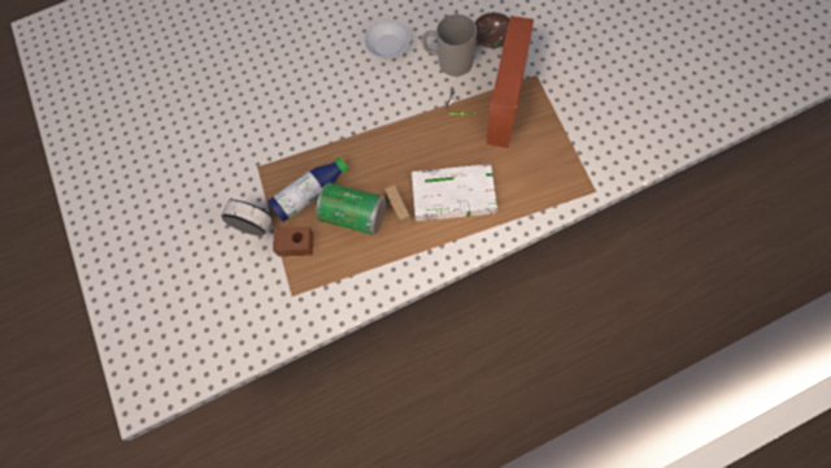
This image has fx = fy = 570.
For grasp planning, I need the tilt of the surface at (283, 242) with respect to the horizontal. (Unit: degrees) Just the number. 1
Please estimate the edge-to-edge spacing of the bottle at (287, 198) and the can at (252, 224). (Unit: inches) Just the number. 0.5
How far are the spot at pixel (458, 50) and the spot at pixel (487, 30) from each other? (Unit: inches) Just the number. 6.1
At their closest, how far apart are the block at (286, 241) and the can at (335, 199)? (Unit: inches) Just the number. 0.8
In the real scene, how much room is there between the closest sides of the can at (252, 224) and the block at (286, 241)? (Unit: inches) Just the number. 0.4
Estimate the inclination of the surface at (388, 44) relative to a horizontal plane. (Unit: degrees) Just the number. 0
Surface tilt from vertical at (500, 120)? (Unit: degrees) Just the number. 0
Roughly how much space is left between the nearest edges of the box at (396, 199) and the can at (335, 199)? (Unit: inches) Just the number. 0.3
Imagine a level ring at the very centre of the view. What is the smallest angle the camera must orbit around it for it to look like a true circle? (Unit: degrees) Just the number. 22
